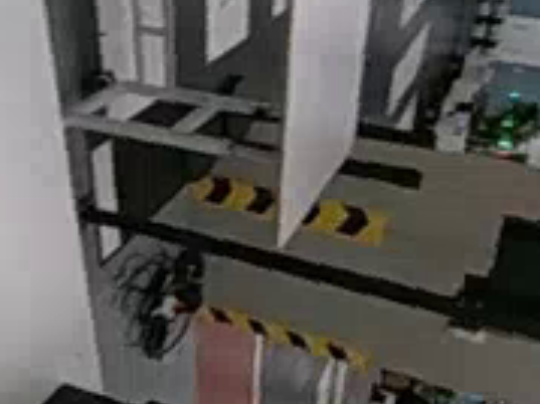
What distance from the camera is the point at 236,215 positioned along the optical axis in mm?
2684

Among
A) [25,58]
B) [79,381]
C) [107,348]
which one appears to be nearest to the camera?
[25,58]

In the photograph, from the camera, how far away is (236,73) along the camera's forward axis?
289.5 cm

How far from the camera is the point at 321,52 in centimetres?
136.8

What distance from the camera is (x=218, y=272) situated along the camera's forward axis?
2.89 metres

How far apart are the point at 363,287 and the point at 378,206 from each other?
98.5 cm

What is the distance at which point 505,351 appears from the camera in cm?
254.9

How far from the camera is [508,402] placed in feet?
8.62

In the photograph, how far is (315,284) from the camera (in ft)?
9.00

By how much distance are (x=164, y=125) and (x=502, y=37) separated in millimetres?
11217

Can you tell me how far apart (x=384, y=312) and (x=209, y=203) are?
2.713 feet

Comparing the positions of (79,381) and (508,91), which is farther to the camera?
(508,91)

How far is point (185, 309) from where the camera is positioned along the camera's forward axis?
2750 mm

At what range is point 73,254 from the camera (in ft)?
2.12

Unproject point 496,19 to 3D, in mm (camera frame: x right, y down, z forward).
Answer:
(4004, -3279, 12422)

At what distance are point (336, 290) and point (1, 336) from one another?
2225 millimetres

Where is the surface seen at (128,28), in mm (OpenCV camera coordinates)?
(-442, -537, 1999)

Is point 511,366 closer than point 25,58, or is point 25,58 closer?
point 25,58

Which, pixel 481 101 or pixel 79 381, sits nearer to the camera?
pixel 79 381

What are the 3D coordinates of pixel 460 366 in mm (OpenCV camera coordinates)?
(729, 644, 2639)

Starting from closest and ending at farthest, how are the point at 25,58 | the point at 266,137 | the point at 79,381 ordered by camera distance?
the point at 25,58, the point at 79,381, the point at 266,137

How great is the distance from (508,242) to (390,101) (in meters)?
5.27

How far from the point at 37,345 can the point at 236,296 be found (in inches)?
90.88
